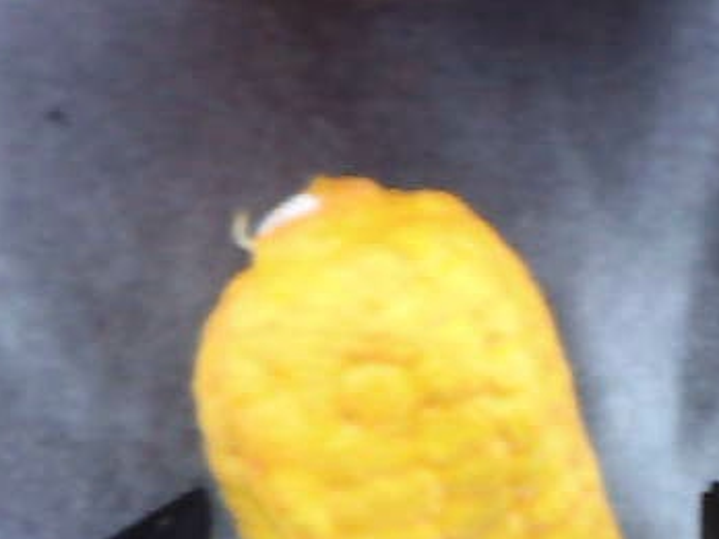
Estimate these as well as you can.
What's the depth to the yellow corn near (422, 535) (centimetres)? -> about 9.7 cm
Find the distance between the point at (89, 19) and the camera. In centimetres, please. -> about 12.7 cm
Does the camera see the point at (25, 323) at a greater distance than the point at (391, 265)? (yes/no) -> yes
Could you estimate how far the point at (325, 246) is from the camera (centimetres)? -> about 9.7 cm
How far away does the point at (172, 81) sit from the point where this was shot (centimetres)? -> about 12.9 cm
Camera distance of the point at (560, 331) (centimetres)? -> about 13.8 cm
